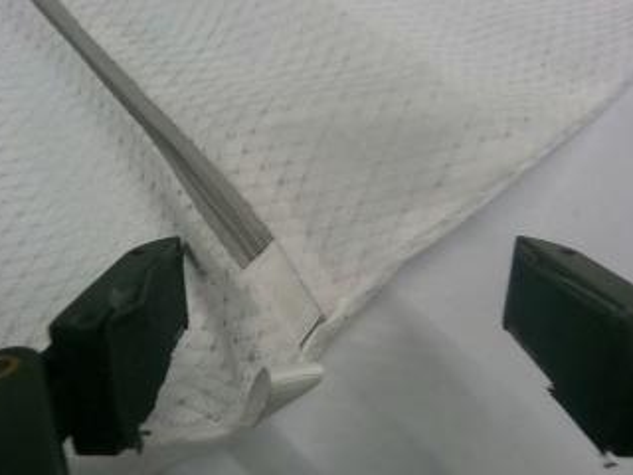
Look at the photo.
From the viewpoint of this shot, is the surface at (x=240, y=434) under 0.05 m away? No
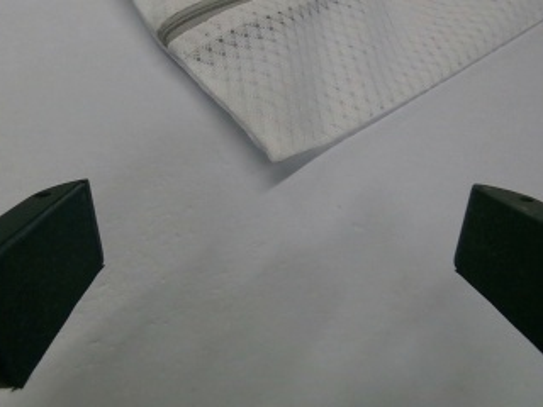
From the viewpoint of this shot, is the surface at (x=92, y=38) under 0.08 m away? No
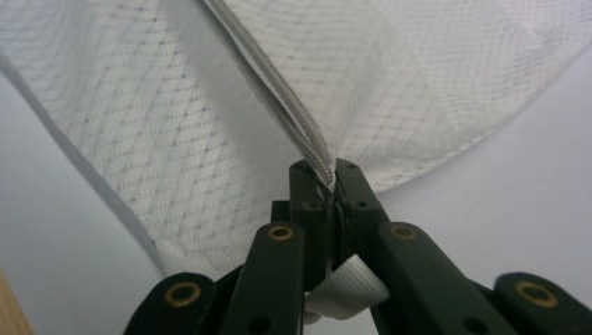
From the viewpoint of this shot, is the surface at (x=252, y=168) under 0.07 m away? No
